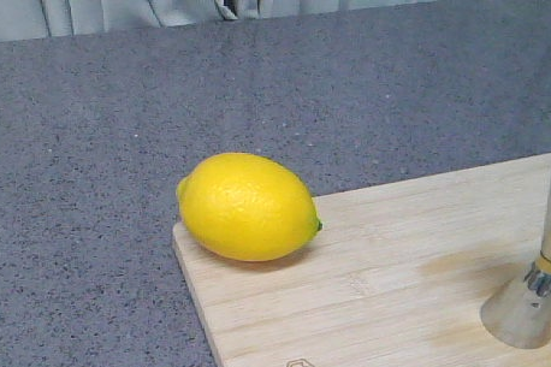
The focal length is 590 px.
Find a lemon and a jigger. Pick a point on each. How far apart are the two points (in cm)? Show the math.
Lemon: pixel (247, 207), depth ≈ 34.3 cm
Jigger: pixel (520, 312), depth ≈ 34.3 cm
Offset across the image ≈ 16.8 cm
Depth offset = 34.3 − 34.3 = 0.0 cm
Total distance = √(offset across the image² + depth offset²) = √(16.8² + 0.0²) = 16.8 cm
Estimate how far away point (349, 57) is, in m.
0.62
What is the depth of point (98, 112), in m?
0.53
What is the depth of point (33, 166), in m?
0.47
